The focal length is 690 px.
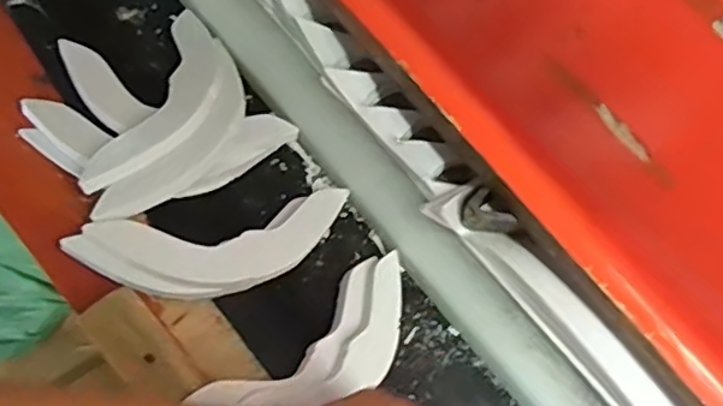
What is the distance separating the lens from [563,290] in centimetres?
51.3

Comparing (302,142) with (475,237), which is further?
(302,142)

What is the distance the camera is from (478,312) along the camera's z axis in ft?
1.701

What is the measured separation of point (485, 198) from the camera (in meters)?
0.510

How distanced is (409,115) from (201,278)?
0.205 m

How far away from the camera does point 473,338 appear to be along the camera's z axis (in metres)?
0.523

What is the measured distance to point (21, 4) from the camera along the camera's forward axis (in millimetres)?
564

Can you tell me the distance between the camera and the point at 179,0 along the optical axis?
62.0cm

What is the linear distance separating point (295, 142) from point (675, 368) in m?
0.330

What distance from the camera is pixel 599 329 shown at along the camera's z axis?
50.2 centimetres

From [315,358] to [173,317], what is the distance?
107mm

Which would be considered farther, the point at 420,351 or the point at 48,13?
the point at 48,13

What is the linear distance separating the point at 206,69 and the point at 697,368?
410mm

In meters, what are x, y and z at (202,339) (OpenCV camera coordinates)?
(-0.115, 0.100, 0.492)

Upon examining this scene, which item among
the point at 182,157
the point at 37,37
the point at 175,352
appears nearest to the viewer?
the point at 175,352

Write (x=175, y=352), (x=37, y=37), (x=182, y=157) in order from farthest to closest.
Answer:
1. (x=37, y=37)
2. (x=182, y=157)
3. (x=175, y=352)

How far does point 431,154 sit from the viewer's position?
0.534 metres

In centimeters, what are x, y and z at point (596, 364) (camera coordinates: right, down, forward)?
(17.2, 11.9, 49.8)

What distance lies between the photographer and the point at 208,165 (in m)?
0.512

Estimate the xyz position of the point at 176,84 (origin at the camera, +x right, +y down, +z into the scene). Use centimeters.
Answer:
(-14.0, -8.8, 53.4)

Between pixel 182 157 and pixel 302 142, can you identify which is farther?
pixel 302 142

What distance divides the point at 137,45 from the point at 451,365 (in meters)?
0.368

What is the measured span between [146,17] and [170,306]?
262 mm
